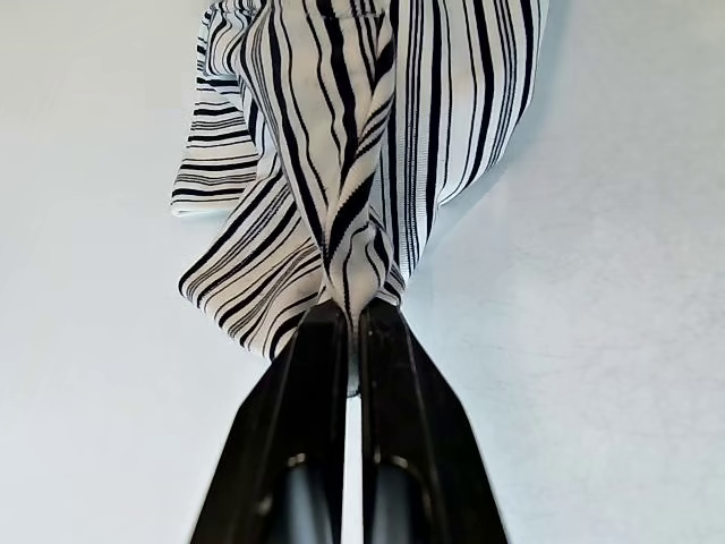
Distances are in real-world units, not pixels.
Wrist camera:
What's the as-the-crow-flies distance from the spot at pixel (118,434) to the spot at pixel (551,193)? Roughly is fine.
253 mm
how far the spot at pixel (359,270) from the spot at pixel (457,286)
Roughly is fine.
61 mm
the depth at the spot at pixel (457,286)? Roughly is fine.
142 mm
